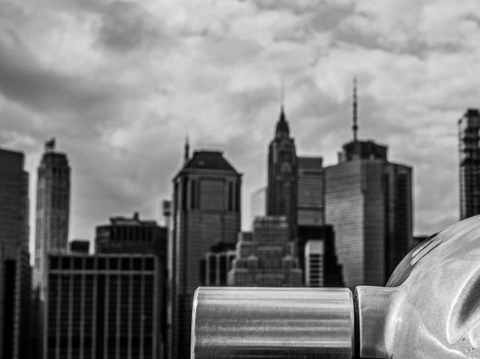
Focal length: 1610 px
Q: Estimate the real-world distance between pixel column 443, row 350 and the cylindrical metal sleeve seen at column 271, row 350. (Unit: inches)
A: ~3.3 in
Q: From where this photo was taken, how far away is the cylindrical metal sleeve seen at column 271, row 350 (inches)?
A: ~26.6 in
Q: Distance of pixel column 261, row 324 from the lens (inches)?
A: ~26.8 in
